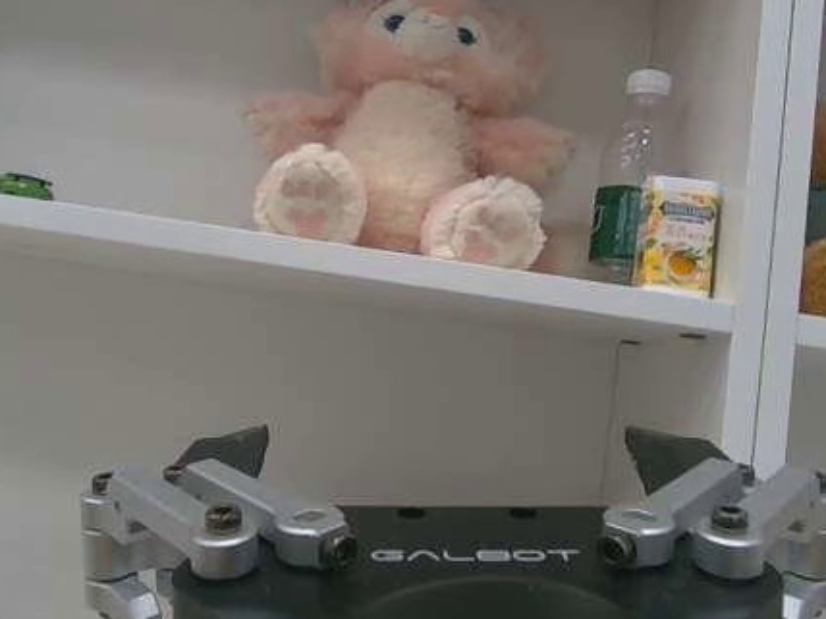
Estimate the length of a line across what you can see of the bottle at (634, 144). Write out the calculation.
True size ≈ 15.6 cm
Edge pixels: (604, 271), (653, 70)
Size in the image = √((653 − 604)² + (271 − 70)²) = 207 px
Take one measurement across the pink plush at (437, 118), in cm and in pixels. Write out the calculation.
True size ≈ 22.6 cm
Edge pixels: (272, 94), (569, 138)
Size in the image = √((569 − 272)² + (138 − 94)²) = 300 px
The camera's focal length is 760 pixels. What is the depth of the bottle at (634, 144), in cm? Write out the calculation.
Distance from the camera = focal length × true size / size in the image = 760 × 15.6 / 207 = 57.3 cm
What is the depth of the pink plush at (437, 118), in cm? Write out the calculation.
Distance from the camera = focal length × true size / size in the image = 760 × 22.6 / 300 = 57.3 cm
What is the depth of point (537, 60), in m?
0.64
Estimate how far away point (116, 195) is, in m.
0.69
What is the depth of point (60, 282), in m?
0.68
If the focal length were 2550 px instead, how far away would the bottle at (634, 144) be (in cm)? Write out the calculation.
Distance from the camera = focal length × true size / size in the image = 2550 × 15.6 / 207 = 192.2 cm
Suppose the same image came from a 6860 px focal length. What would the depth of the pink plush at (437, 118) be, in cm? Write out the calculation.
Distance from the camera = focal length × true size / size in the image = 6860 × 22.6 / 300 = 516.8 cm
